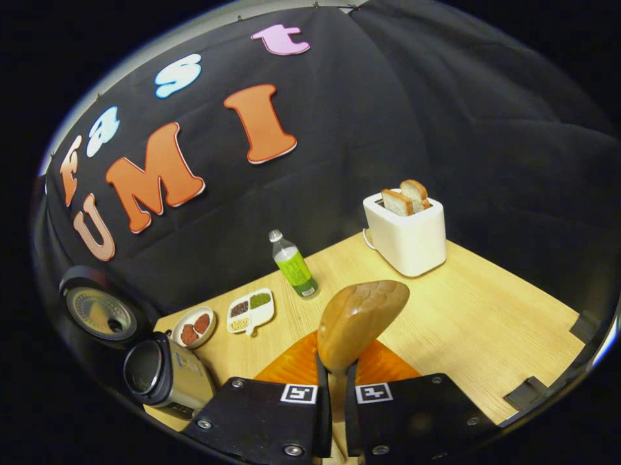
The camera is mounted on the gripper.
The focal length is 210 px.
Pixel column 207, row 256 is at a depth of 66.9 cm.
Pixel column 402, row 332 lies at roughly 30.1 cm from the camera.
Pixel column 231, row 146 has a depth from the camera of 55.1 cm.
As for pixel column 224, row 285 and pixel column 214, row 372, the farther away is pixel column 224, row 285.
The distance from the camera to the bottle near column 294, row 266 comes out to 45.0 cm.
